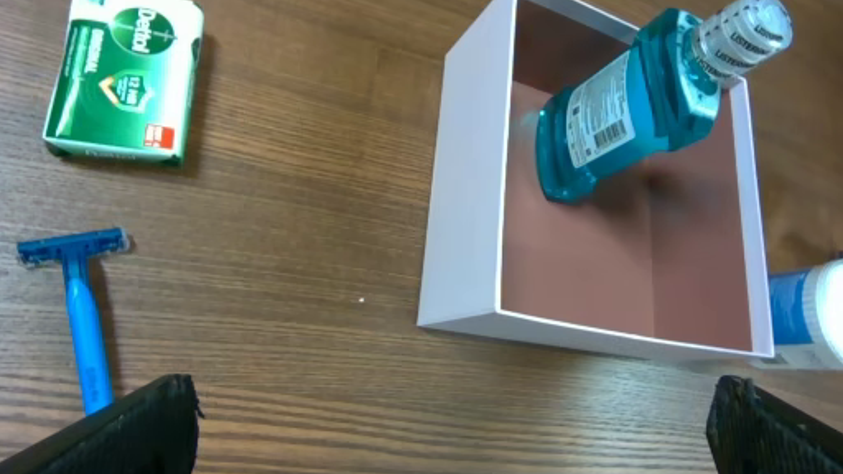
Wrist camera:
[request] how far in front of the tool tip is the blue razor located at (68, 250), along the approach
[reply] roughly 134 millimeters
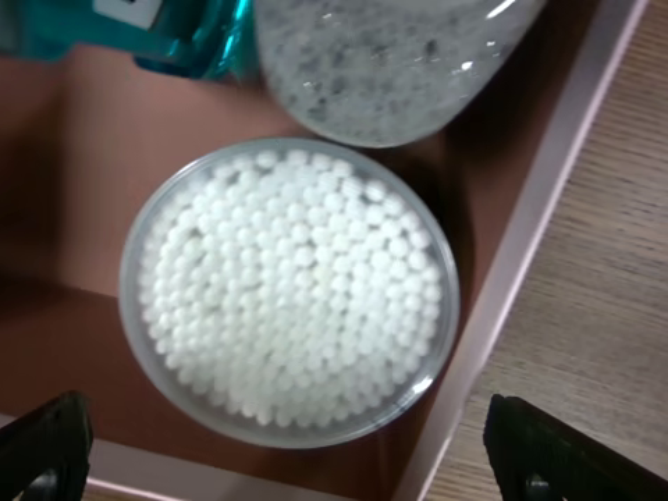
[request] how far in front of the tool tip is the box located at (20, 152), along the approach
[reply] roughly 112 millimeters
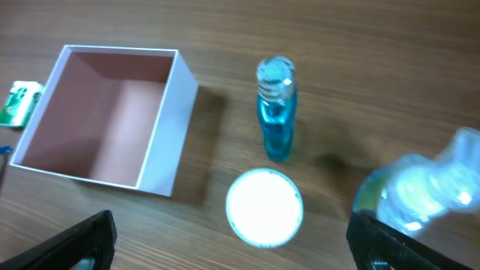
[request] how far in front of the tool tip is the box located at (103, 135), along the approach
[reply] roughly 301 millimeters
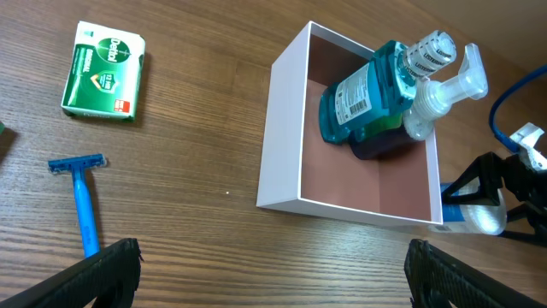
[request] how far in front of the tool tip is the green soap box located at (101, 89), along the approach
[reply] roughly 175 millimeters
